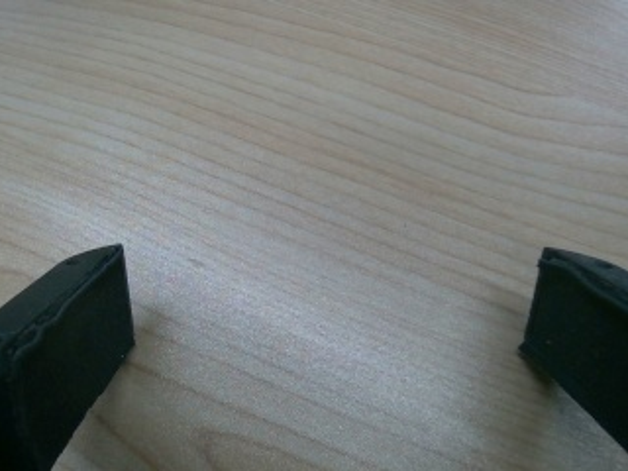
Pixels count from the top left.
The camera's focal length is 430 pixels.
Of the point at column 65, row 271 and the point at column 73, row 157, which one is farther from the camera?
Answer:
The point at column 73, row 157 is farther.
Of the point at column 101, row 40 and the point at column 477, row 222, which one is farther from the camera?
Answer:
The point at column 101, row 40 is farther.
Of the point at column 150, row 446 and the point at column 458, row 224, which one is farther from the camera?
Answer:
The point at column 458, row 224 is farther.
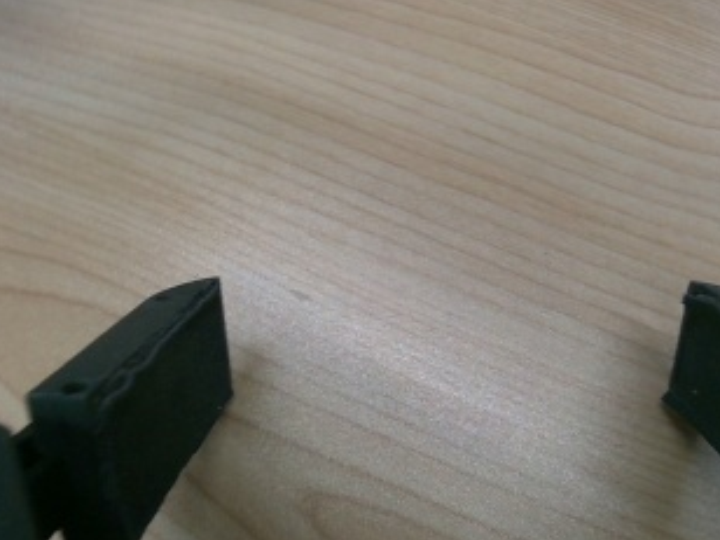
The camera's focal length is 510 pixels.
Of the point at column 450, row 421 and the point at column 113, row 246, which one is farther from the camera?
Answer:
The point at column 113, row 246 is farther.
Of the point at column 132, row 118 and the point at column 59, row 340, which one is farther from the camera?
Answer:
The point at column 132, row 118 is farther.
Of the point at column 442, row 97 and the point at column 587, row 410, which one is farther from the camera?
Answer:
The point at column 442, row 97 is farther.
